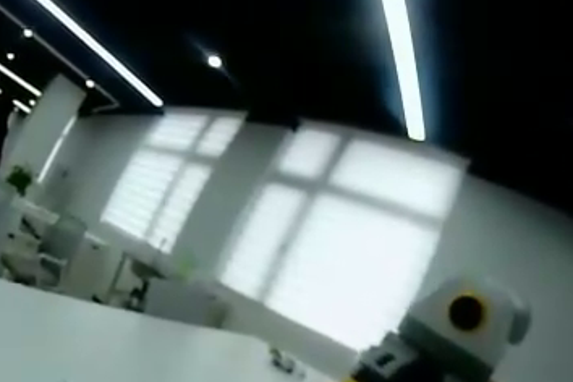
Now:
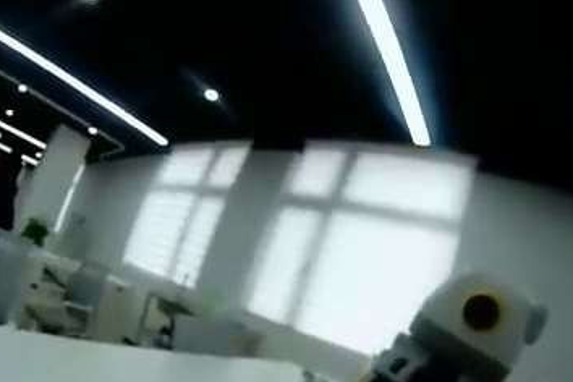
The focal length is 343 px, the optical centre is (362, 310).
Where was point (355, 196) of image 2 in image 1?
[342, 181]
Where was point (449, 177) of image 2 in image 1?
[438, 175]
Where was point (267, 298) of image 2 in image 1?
[242, 272]
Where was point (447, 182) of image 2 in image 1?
[436, 179]
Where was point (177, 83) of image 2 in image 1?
[181, 46]
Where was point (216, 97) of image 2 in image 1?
[218, 65]
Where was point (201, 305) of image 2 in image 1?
[175, 271]
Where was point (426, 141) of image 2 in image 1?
[421, 136]
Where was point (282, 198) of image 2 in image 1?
[269, 174]
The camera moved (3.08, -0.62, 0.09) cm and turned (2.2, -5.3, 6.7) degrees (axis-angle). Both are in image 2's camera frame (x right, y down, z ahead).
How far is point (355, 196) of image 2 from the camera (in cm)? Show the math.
In image 1: (342, 181)
Lens distortion: too large to triangulate
Depth by eye ≈ 266.0 cm
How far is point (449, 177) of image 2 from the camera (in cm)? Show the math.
In image 1: (438, 175)
Lens distortion: too large to triangulate
Depth by eye ≈ 245.8 cm
